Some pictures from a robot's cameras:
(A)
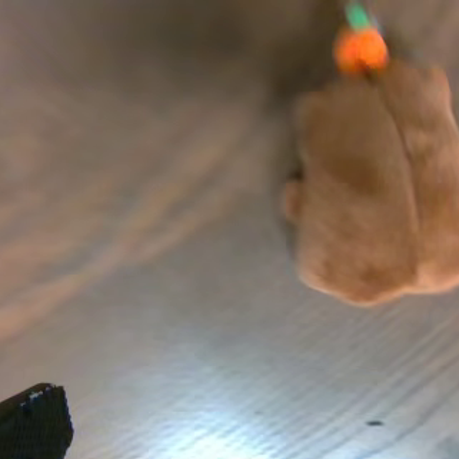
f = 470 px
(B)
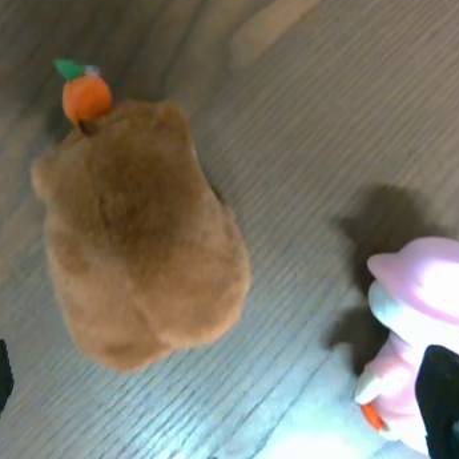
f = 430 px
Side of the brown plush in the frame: left.
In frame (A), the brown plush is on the right.
